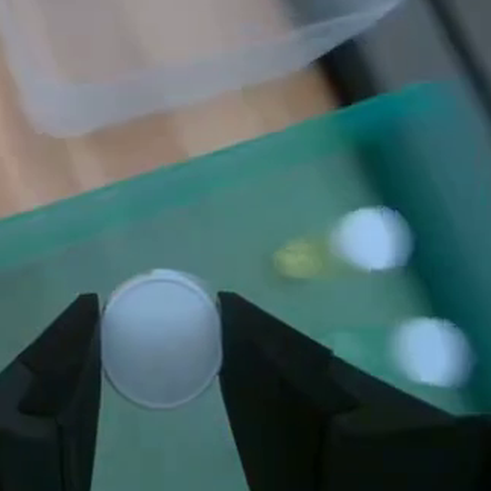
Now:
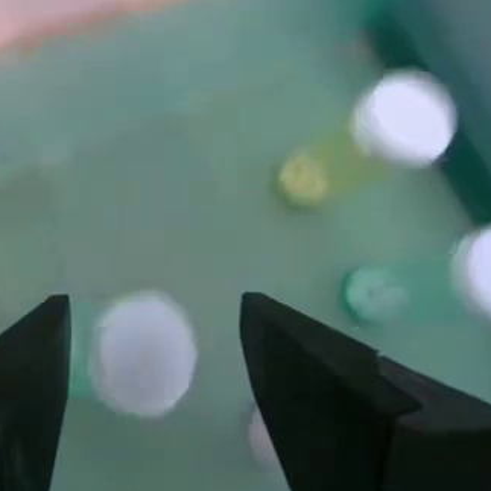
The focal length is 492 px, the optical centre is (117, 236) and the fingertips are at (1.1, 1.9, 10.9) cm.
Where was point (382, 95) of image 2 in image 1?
[352, 220]
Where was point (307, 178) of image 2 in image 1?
[304, 257]
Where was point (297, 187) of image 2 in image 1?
[292, 264]
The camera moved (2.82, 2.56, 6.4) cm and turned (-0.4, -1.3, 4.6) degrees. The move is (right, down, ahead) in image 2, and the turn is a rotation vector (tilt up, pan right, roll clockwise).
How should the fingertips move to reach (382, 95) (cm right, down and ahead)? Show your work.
Same point in image 1: (352, 220)
Lens distortion: small
Corrected for the turn = (352, 220) rotated by (0.4, 1.3, -4.6) degrees = (364, 197)
Disparity in y = 197 − 95 = 102 px
Pixels from centre = 197 − 236 = -39 px
Depth = (focal length × move down − pixels from centre × move ahead) / disparity = (492 × 2.56 − (-39) × 6.4) / 102 = (1259.52 − (-249.6)) / 102 = 1509.12 / 102 = 14.8 cm
Right of the camera = (x − centre x) × depth / focal length = (382 − 117) × 14.8 / 492 = 8.0 cm
Down from the camera = (y − centre y) × depth / focal length = (95 − 236) × 14.8 / 492 = -4.2 cm
Offset = (right, down, depth) − fingertips = (8.0, -4.2, 14.8) − (1.1, 1.9, 10.9) = (6.9, -6.1, 3.9) cm
If I closed now, would that point be between the fingertips? no
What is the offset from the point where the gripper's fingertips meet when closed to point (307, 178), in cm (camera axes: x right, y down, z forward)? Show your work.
Same point in image 1: (304, 257)
Lens distortion: small
Corrected for the turn = (304, 257) rotated by (0.4, 1.3, -4.6) degrees = (318, 238)
Disparity in y = 238 − 178 = 60 px
Pixels from centre = 238 − 236 = 2 px
Depth = (focal length × move down − pixels from centre × move ahead) / disparity = (492 × 2.56 − 2 × 6.4) / 60 = (1259.52 − 12.8) / 60 = 1246.72 / 60 = 20.8 cm
Right of the camera = (x − centre x) × depth / focal length = (307 − 117) × 20.8 / 492 = 8.0 cm
Down from the camera = (y − centre y) × depth / focal length = (178 − 236) × 20.8 / 492 = -2.5 cm
Offset = (right, down, depth) − fingertips = (8.0, -2.5, 20.8) − (1.1, 1.9, 10.9) = (6.9, -4.4, 9.9) cm
If I closed now, would that point be between the fingertips? no
